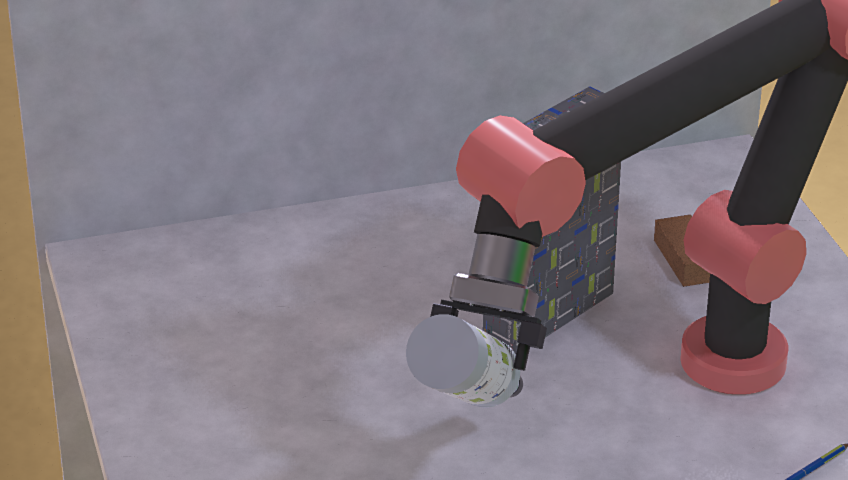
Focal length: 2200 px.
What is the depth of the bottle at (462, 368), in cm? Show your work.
Real size ≈ 7.3 cm
Edge pixels: (449, 395), (481, 331)
Size in the image = √((481 − 449)² + (395 − 331)²) = 72 px
Distance = focal length × real size / size in the image = 2200 × 7.3 / 72 = 223.1 cm
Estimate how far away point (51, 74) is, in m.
2.736
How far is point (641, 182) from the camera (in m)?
2.993
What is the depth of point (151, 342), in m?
2.690
